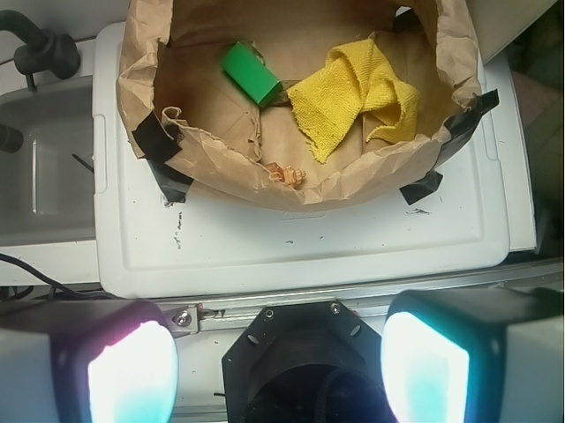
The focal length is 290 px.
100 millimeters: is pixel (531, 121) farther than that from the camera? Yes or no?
Yes.
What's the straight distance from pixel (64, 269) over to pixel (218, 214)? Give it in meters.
0.176 meters.
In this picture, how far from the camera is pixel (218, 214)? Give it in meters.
0.292 meters.
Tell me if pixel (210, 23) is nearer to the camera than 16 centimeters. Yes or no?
No.
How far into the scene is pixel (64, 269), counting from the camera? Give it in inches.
11.6 inches.
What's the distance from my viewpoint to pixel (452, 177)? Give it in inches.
11.4 inches.
